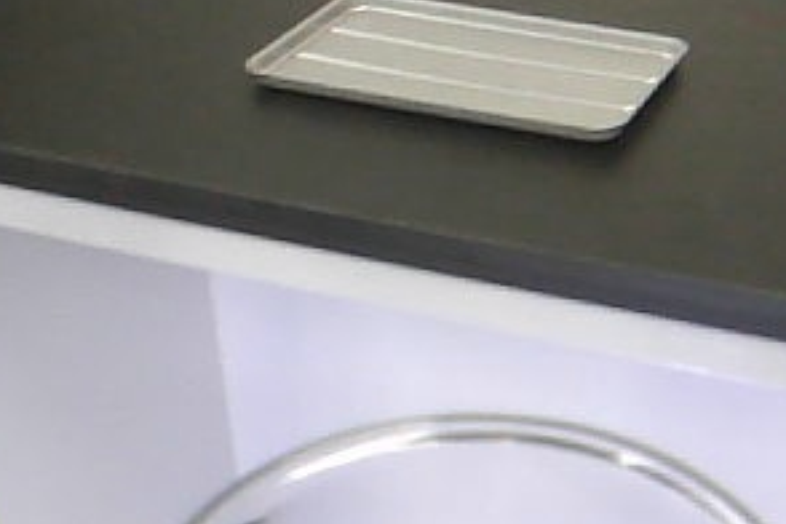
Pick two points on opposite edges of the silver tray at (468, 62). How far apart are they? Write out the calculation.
Real size ≈ 23.7 cm
Opposite edges: (286, 34), (653, 92)
Apparent size = √((653 − 286)² + (92 − 34)²) = 372 px
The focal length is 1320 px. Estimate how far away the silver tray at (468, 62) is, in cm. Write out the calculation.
Depth = focal length × real size ÷ apparent size = 1320 × 23.7 ÷ 372 = 84.1 cm
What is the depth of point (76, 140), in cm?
73.1
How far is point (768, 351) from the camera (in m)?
0.620
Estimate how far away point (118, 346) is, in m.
1.112
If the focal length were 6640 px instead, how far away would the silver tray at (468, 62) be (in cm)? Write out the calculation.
Depth = focal length × real size ÷ apparent size = 6640 × 23.7 ÷ 372 = 423.0 cm
